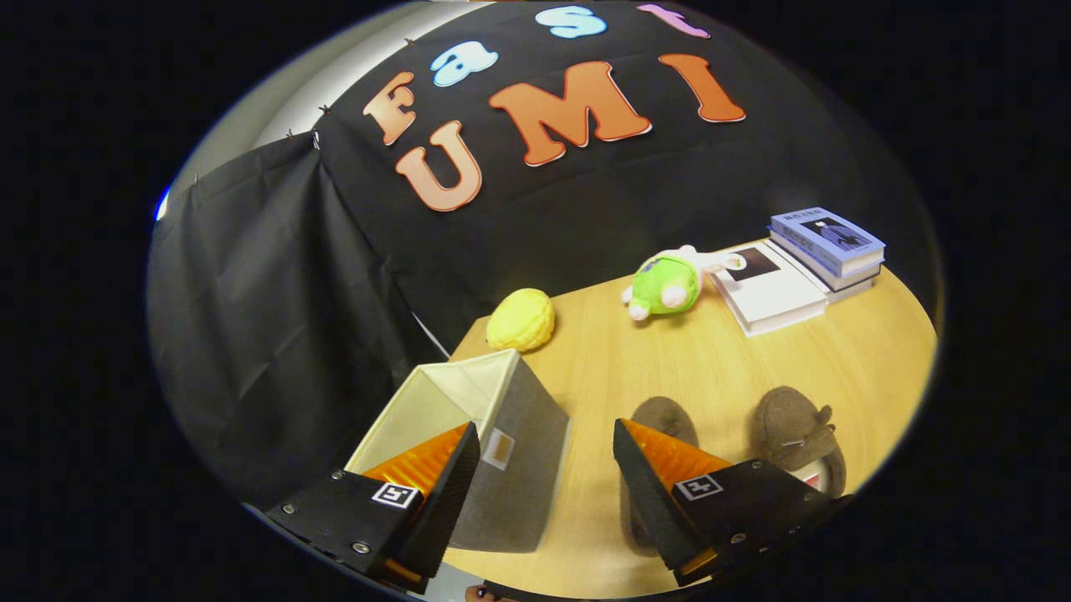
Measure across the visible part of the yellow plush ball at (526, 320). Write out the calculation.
Real size ≈ 13.6 cm
Edge pixels: (489, 316), (554, 323)
Size in the image = √((554 − 489)² + (323 − 316)²) = 65 px
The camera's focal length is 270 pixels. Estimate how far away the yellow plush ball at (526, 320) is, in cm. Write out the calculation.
Distance from the camera = focal length × real size ÷ size in the image = 270 × 13.6 ÷ 65 = 56.5 cm
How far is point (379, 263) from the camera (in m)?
0.898
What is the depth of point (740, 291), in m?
0.368
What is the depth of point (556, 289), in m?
0.845
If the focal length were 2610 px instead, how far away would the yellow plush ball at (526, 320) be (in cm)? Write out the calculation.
Distance from the camera = focal length × real size ÷ size in the image = 2610 × 13.6 ÷ 65 = 546.1 cm
